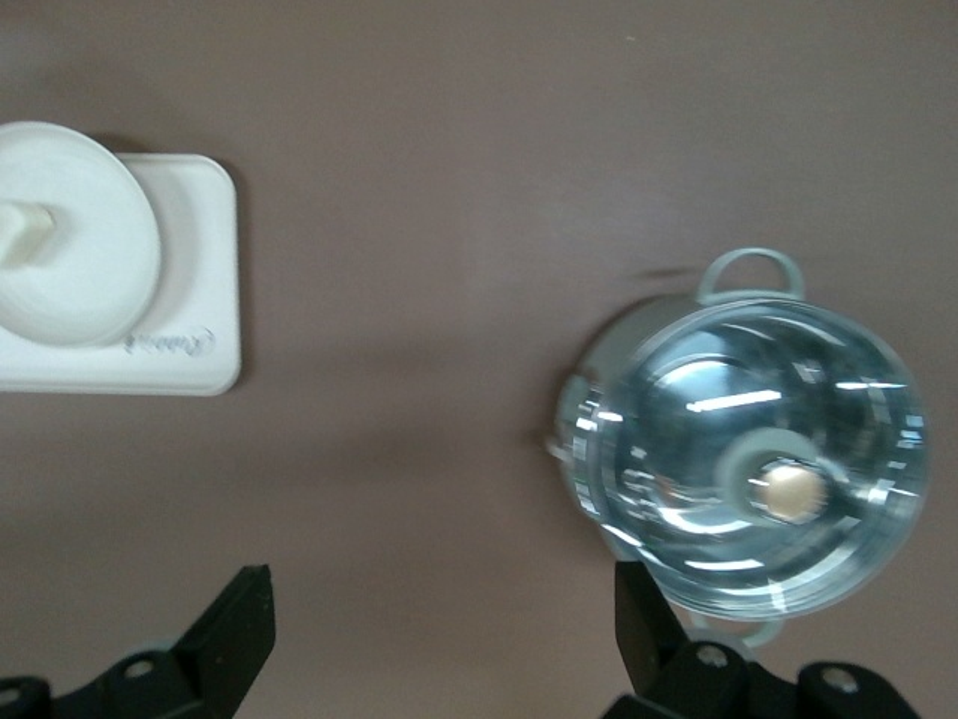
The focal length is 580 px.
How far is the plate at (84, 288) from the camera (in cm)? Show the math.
Real span: about 19.4 cm
Edge pixels: (80, 134), (80, 345)
Apparent span = 345 - 134 = 211 px
Distance from the camera = focal length * real span / apparent span = 580 * 19.4 / 211 = 53.3 cm
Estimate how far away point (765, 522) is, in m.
0.385
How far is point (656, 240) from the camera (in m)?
0.526
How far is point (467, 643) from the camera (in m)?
0.584
